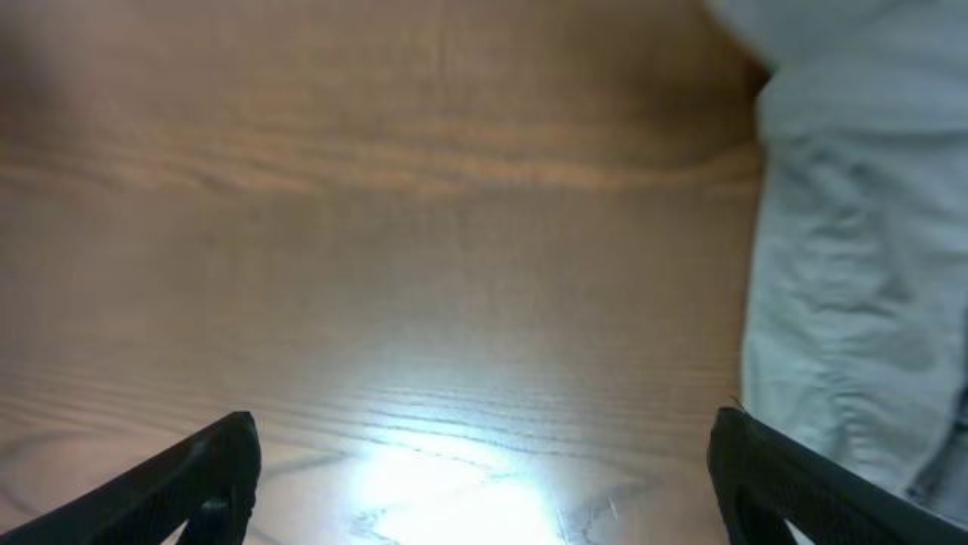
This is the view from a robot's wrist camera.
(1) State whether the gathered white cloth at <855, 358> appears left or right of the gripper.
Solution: right
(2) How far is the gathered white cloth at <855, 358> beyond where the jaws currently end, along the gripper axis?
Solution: 157 mm
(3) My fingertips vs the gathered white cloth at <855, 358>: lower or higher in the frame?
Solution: lower
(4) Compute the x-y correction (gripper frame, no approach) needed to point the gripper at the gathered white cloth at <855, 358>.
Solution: right: 209 mm, down: 86 mm
